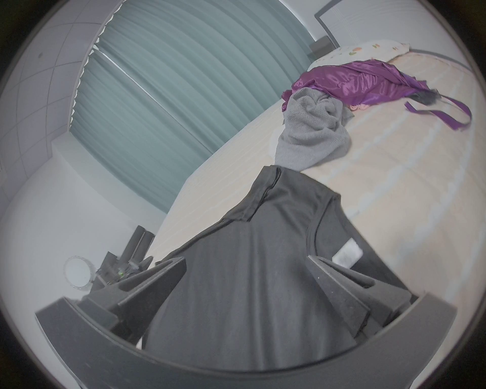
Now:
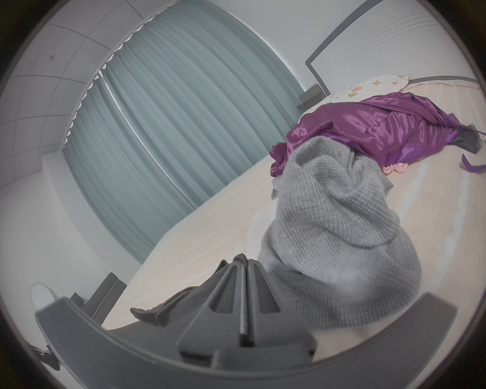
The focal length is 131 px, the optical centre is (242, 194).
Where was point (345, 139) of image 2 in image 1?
[320, 89]
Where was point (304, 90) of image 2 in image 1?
[315, 39]
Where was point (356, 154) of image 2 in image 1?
[328, 96]
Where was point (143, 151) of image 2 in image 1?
[156, 106]
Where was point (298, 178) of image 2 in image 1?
[293, 104]
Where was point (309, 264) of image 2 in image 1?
[298, 134]
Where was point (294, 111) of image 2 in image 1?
[304, 59]
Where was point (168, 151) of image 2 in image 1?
[181, 103]
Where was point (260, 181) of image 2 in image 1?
[275, 119]
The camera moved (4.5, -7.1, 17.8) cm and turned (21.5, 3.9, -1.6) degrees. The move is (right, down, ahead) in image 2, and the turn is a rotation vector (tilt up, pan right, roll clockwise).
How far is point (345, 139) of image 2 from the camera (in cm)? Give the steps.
Same point in image 1: (320, 89)
Lens distortion: too large to triangulate
Depth: about 12.0 cm
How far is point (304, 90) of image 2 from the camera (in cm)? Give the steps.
Same point in image 1: (315, 39)
Lens distortion: too large to triangulate
Depth: about 107.8 cm
